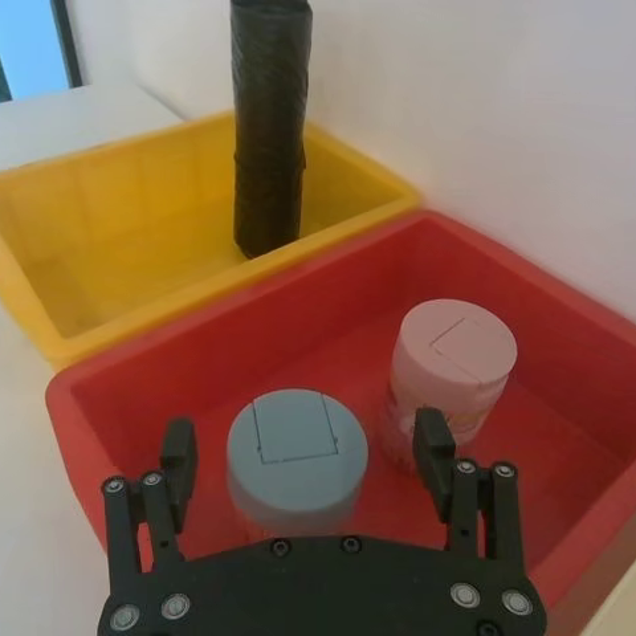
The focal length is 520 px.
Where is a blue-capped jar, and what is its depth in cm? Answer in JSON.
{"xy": [297, 459], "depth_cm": 17.4}
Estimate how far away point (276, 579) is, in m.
0.11
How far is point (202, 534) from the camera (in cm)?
23.5
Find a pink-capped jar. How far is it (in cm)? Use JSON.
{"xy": [453, 353], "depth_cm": 21.4}
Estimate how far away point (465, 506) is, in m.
0.14
